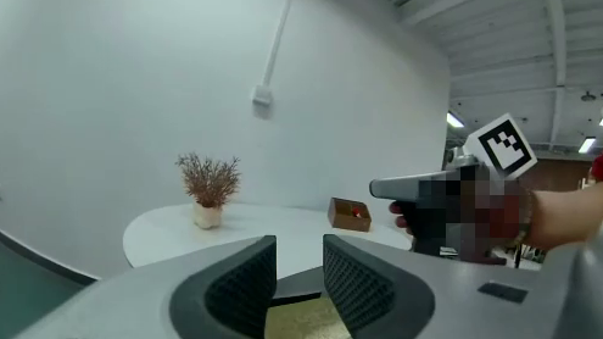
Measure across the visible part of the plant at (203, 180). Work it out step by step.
True size ~ 18.8 cm
Edges: (184, 180), (239, 180)
Apparent size = 239 - 184 = 55 px
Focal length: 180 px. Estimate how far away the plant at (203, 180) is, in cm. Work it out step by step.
Depth = focal length * true size / apparent size = 180 * 18.8 / 55 = 61.5 cm
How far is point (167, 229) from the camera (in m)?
0.497
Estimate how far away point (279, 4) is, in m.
0.969
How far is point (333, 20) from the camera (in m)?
1.115
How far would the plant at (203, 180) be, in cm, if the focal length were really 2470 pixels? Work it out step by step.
Depth = focal length * true size / apparent size = 2470 * 18.8 / 55 = 844.3 cm
